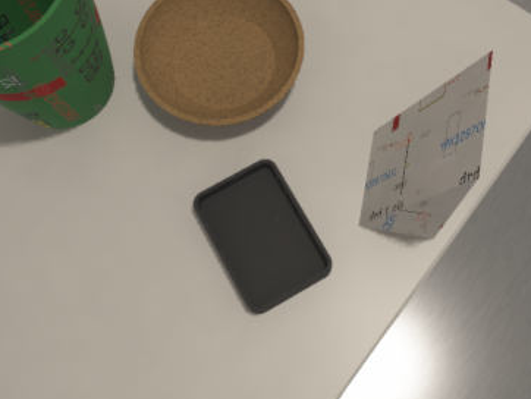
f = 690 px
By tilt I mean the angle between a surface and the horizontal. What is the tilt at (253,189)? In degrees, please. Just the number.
0
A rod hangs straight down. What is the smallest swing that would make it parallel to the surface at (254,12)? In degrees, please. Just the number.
46
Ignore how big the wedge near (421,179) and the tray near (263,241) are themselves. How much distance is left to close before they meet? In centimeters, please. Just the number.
2.2
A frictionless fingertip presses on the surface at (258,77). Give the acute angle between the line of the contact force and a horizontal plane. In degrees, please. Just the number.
90
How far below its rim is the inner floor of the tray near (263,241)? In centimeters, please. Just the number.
0.8
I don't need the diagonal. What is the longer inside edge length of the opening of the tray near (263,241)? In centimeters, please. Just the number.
6.5
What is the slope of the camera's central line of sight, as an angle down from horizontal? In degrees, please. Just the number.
74
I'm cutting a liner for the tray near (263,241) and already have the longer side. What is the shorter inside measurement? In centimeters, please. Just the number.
4.4
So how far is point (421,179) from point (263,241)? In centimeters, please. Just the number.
9.7
